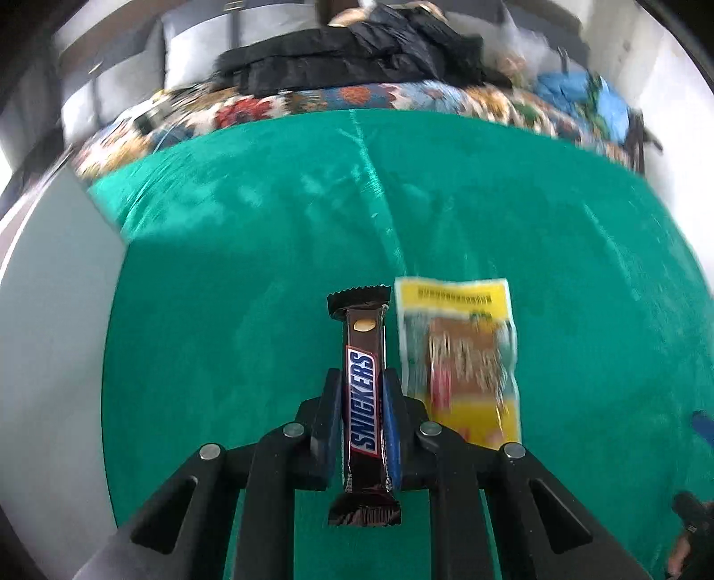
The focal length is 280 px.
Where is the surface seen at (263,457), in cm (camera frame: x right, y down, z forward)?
(-2.6, 4.0, 6.1)

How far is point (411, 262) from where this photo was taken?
164 mm

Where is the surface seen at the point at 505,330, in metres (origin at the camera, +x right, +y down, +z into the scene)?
(0.084, 0.014, 0.143)

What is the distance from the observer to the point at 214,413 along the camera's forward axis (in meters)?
0.12

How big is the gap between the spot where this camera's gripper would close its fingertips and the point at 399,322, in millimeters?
35

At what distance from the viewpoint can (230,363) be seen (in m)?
0.13

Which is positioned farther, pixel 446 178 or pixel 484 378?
pixel 446 178

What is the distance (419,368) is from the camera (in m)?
0.13

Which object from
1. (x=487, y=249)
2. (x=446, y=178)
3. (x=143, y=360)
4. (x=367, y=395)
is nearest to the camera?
(x=367, y=395)

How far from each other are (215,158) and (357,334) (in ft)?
0.76

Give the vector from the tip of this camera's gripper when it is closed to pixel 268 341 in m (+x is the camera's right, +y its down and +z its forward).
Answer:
(-0.048, -0.016, 0.008)

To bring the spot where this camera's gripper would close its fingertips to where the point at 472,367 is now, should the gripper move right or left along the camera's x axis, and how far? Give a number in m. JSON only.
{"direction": "right", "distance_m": 0.056}

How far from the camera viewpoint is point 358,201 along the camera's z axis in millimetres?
185

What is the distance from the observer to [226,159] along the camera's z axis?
0.21 metres

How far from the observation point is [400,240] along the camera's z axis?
0.17 meters

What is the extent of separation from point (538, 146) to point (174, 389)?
446 mm

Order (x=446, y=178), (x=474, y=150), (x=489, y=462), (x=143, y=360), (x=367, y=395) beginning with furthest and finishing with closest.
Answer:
(x=474, y=150)
(x=446, y=178)
(x=143, y=360)
(x=367, y=395)
(x=489, y=462)

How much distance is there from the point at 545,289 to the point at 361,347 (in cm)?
14.0

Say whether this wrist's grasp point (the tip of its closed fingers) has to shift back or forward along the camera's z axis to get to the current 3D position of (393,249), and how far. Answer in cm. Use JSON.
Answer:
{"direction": "forward", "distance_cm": 3.7}

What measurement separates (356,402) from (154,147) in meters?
0.67

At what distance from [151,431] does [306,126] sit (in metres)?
0.29

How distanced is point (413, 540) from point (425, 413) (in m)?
0.08

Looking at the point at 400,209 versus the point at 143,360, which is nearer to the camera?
the point at 143,360

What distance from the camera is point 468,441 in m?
0.11

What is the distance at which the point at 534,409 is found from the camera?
0.412ft

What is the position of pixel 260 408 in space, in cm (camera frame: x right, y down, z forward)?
(-4.9, 5.0, 12.3)

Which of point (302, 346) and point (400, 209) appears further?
point (400, 209)
